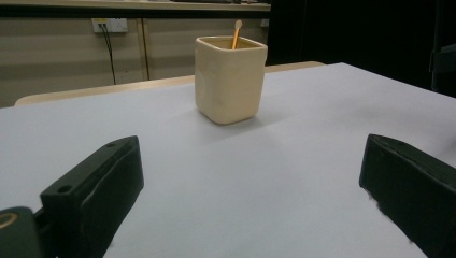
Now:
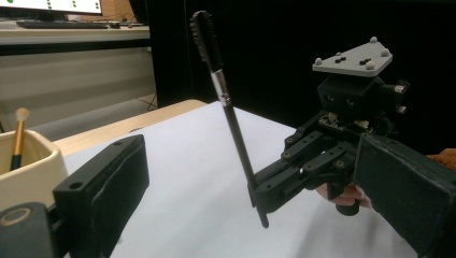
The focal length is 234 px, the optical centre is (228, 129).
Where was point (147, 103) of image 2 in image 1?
hidden
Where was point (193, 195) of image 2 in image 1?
[334, 114]
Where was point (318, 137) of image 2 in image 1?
moved
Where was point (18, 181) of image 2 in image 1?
[249, 55]
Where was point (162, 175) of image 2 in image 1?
[306, 99]
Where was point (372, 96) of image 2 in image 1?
moved
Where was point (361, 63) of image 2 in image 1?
moved
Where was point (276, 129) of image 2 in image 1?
[410, 88]
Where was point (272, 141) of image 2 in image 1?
[406, 95]
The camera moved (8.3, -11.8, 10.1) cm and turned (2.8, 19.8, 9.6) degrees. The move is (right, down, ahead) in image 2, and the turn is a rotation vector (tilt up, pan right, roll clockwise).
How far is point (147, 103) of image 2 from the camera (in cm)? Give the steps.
In image 1: hidden, so can't triangulate
Depth by eye ≈ 207.1 cm
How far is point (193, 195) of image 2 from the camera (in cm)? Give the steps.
In image 1: (334, 114)
Lens distortion: small
Corrected for the turn = (334, 114) rotated by (-2.8, -19.8, -9.6) degrees = (244, 117)
Shift in y = 117 - 195 = -78 px
Pixels from centre = 117 - 129 = -12 px
Depth = (focal length * move down - pixels from centre * move ahead) / shift = (234 * (-11.8) - (-12) * 10.1) / (-78) = (-2761.2 - (-121.2)) / (-78) = -2640 / (-78) = 33.8 cm
